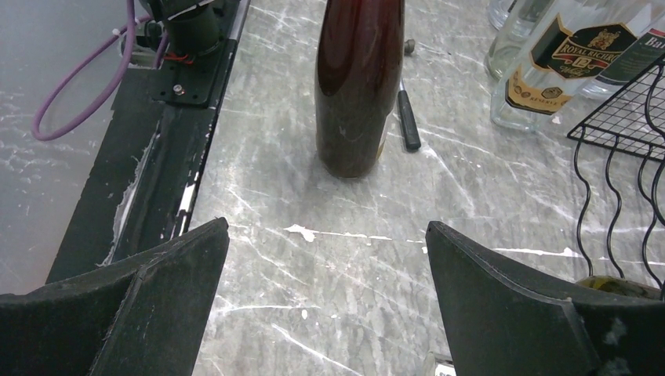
Distance (the surface at 388,54, the surface at 568,133) = 31.3 centimeters
lens-to-surface at 452,142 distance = 42.2 centimeters
the surface at 388,54 distance from lens = 25.1 centimeters
